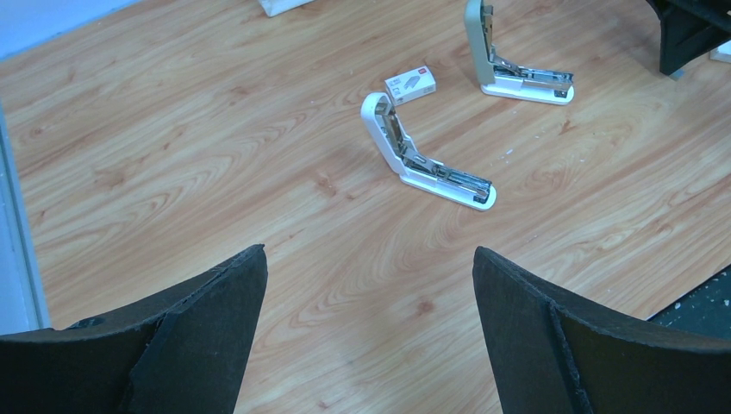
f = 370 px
(1) Nearest to the fingers out of the small white box at column 409, row 85 and the stapler at column 422, row 172?
1) the small white box
2) the stapler
Solution: 2)
